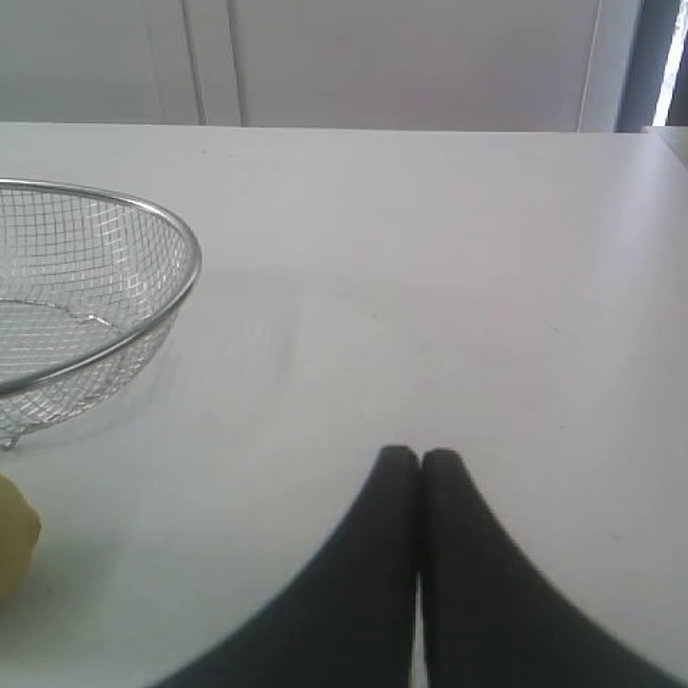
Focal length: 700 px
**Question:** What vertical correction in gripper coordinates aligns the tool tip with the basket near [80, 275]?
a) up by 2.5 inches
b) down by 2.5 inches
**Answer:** b

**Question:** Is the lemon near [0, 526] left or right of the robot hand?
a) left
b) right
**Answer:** a

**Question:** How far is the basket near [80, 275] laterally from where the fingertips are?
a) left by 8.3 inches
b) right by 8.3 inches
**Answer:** a

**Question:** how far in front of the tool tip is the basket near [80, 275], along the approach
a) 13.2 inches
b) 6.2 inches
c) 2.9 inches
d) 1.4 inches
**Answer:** a

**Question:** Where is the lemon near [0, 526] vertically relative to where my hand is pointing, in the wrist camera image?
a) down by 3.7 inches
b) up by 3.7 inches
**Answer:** a

